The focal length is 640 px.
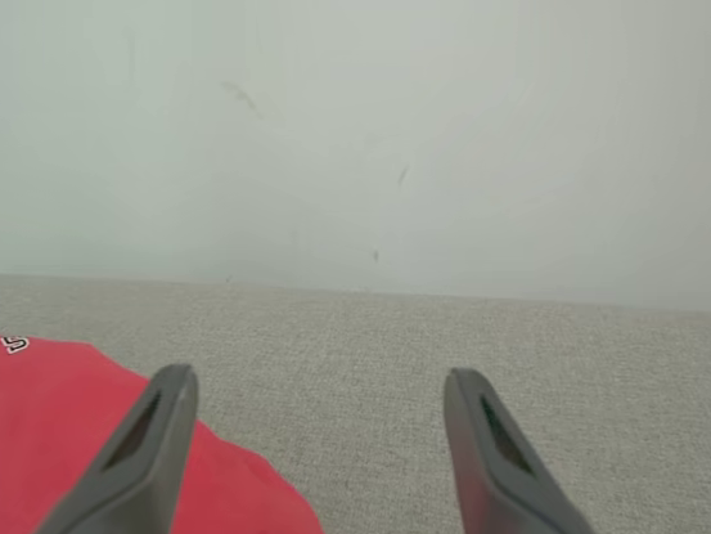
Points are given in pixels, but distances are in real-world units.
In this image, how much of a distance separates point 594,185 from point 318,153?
0.880 feet

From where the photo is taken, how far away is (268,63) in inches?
23.70

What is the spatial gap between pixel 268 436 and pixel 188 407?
0.641ft

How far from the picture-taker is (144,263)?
2.429 feet

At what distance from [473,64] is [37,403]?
1.609ft

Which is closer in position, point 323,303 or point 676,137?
point 323,303

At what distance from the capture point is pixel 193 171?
0.671m

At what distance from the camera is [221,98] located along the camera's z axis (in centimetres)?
62.6

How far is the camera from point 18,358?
0.677ft

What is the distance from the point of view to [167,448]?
8.6 cm

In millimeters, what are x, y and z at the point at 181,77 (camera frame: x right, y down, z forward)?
(-173, -187, 623)

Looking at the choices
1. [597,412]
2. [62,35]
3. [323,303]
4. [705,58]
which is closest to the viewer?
[597,412]

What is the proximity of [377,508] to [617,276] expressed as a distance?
0.487 metres

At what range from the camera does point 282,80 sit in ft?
1.997

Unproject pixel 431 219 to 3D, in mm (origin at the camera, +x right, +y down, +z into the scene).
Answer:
(76, -48, 655)

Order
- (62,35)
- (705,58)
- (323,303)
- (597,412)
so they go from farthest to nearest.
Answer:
(62,35) > (705,58) > (323,303) > (597,412)

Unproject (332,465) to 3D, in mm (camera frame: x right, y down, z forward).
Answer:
(-11, 85, 268)

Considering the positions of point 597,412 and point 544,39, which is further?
point 544,39

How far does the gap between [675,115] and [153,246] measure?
0.550 metres

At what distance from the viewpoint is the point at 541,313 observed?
0.394 meters

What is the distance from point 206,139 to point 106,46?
130 mm

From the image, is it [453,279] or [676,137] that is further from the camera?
[453,279]

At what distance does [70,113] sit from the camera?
661mm
